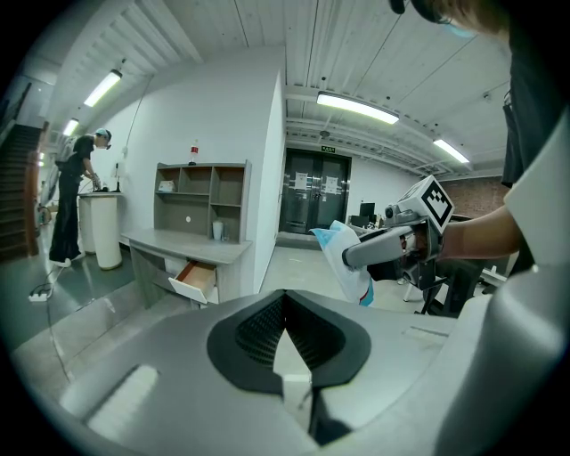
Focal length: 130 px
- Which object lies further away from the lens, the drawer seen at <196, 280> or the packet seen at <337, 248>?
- the drawer
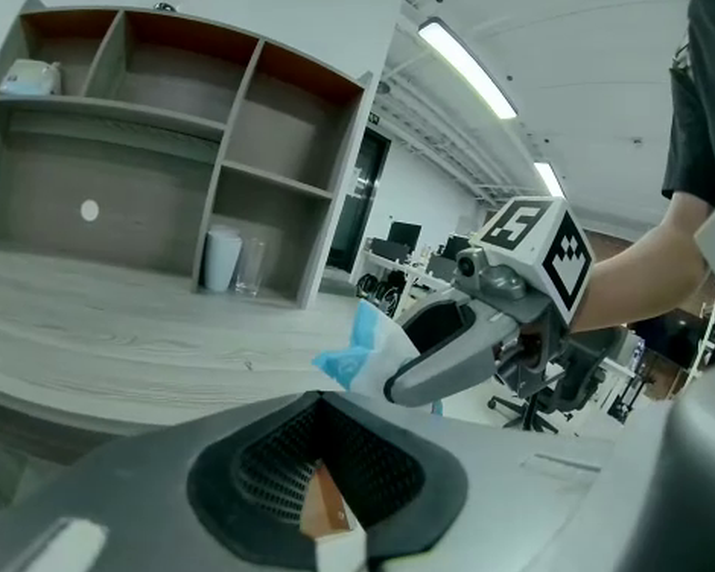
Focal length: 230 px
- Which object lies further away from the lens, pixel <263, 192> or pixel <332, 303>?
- pixel <332, 303>
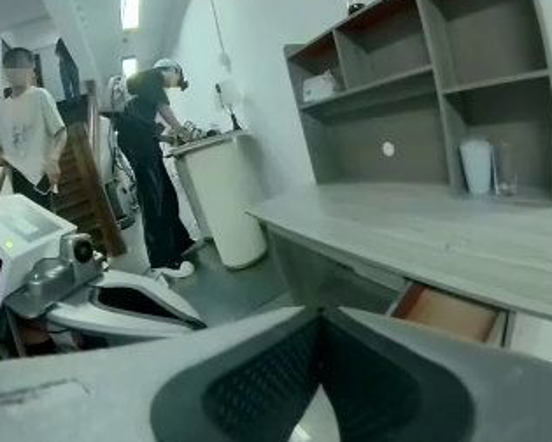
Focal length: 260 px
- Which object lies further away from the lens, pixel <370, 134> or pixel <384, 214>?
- pixel <370, 134>
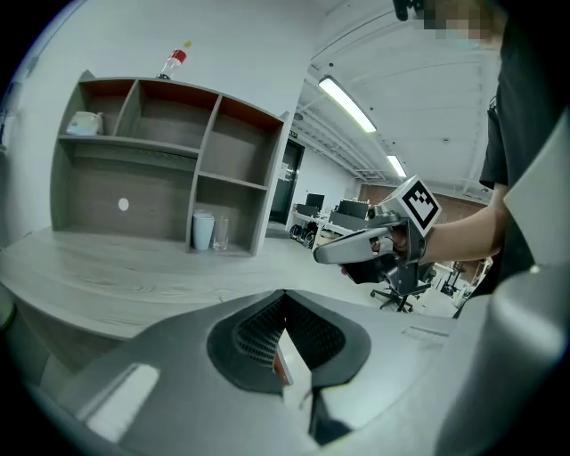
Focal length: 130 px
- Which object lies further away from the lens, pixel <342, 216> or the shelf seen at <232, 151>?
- pixel <342, 216>
